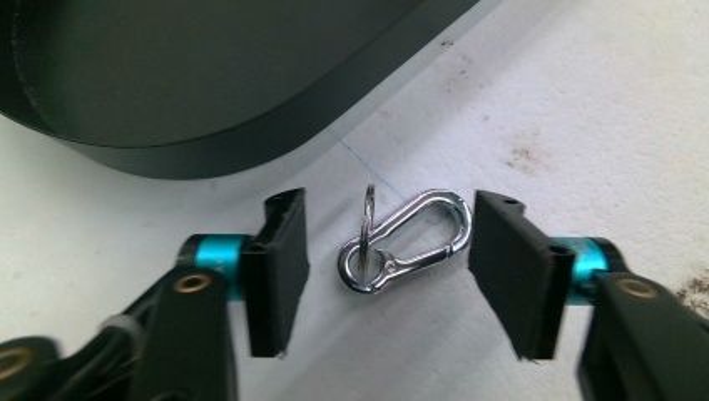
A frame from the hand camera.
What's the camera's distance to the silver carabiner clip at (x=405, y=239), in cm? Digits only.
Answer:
12.7
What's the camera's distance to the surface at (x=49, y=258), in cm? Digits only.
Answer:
12.5
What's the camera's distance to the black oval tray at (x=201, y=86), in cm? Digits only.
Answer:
14.2
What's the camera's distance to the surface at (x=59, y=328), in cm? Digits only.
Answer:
11.9
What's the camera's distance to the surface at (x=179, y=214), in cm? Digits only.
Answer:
12.9
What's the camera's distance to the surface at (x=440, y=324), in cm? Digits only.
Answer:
11.9
